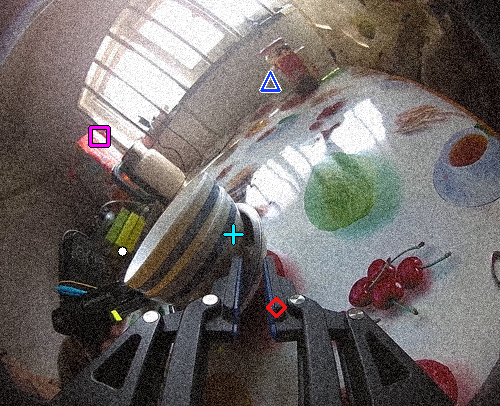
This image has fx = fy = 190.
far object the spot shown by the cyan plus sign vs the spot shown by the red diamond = the spot shown by the cyan plus sign
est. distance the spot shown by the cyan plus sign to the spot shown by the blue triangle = 0.610 m
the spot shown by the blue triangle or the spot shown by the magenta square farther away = the spot shown by the magenta square
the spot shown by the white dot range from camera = 0.617 m
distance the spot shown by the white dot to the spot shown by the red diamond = 0.752 m
